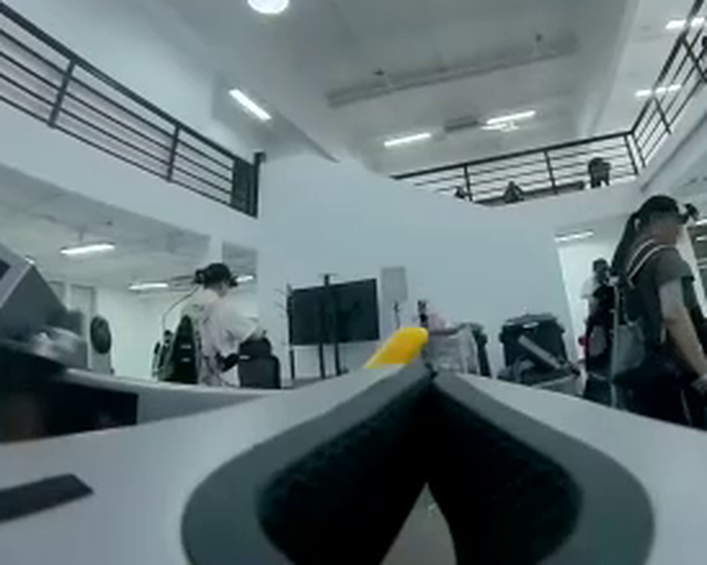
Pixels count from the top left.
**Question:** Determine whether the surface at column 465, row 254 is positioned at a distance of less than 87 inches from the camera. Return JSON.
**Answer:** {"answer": false}

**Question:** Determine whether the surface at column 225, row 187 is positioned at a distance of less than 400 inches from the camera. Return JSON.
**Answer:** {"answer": true}

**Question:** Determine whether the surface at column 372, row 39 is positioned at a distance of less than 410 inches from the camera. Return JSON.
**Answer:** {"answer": true}

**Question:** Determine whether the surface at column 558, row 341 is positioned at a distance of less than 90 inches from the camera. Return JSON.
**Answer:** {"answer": false}

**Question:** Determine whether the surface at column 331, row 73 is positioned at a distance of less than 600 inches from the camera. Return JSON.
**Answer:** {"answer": true}

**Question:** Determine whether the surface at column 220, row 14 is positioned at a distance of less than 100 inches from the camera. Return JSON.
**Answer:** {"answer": false}

